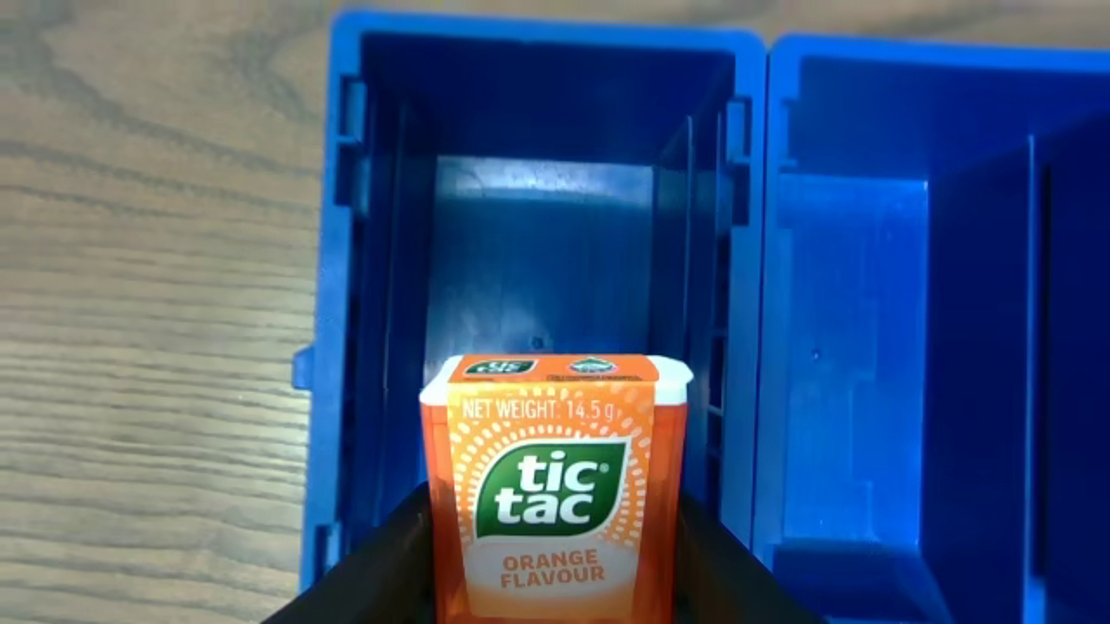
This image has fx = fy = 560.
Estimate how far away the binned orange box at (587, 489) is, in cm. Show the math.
True span ≈ 3.5 cm
Opposite edges: (430, 489), (679, 489)
Span in pixels = 679 − 430 = 249 px
Depth = focal length × true span ÷ span in pixels = 560 × 3.5 ÷ 249 = 7.9 cm
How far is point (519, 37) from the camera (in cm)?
12.6
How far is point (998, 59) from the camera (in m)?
0.129
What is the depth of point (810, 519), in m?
0.198
